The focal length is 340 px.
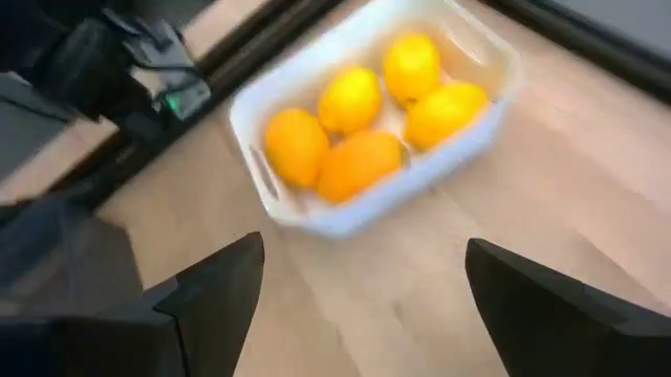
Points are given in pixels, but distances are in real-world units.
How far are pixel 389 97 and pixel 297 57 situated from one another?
3.54 inches

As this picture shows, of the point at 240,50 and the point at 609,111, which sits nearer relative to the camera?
the point at 609,111

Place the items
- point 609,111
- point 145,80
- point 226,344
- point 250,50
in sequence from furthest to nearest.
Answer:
1. point 145,80
2. point 250,50
3. point 609,111
4. point 226,344

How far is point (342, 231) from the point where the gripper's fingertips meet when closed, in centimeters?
16.9

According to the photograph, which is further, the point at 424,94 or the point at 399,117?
the point at 399,117

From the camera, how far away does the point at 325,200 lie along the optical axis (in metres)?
0.269

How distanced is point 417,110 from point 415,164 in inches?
2.02

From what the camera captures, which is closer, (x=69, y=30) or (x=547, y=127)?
(x=547, y=127)

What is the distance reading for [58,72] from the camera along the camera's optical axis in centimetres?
29.6

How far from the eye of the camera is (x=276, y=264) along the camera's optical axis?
1.015ft

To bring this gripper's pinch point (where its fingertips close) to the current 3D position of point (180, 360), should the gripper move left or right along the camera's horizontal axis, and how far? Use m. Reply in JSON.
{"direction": "left", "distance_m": 0.037}

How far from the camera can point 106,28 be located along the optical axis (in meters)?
0.318

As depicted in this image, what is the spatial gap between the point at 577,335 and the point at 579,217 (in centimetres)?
21.3

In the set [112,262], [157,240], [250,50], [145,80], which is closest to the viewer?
[112,262]

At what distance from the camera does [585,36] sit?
26.9 centimetres

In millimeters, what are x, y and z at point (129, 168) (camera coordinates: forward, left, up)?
(422, 259, 29)

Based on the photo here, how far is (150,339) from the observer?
0.163 ft

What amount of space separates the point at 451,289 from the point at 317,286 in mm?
108

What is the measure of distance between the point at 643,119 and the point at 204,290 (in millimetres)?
314

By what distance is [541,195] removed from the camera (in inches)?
9.88

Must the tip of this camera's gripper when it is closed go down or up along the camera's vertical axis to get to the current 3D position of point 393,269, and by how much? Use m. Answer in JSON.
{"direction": "down", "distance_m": 0.044}

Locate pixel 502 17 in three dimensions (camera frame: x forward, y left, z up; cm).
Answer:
(31.9, -15.7, 16.4)

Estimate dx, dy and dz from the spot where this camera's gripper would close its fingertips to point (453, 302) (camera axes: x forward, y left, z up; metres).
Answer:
(0.137, -0.074, -0.062)

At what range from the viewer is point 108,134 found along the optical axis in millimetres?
461

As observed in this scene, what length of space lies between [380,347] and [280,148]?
17.3cm

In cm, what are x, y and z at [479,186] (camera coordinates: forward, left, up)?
(27.0, -11.4, 0.3)

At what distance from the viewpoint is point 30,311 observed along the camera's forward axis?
1.280ft
